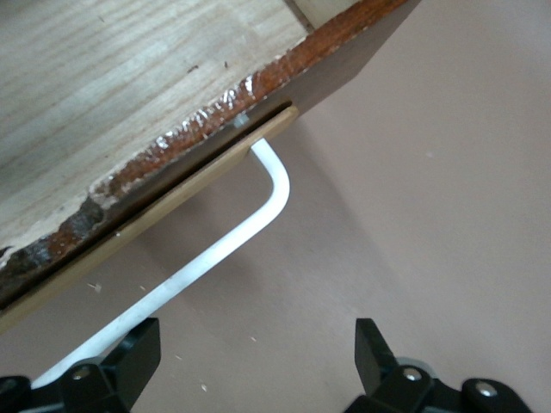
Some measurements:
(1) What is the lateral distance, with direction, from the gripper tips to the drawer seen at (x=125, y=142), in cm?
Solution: 9.1 centimeters left
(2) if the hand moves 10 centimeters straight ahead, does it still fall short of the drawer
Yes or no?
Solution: No
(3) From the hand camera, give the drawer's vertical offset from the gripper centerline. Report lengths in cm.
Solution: 10.2 centimeters up
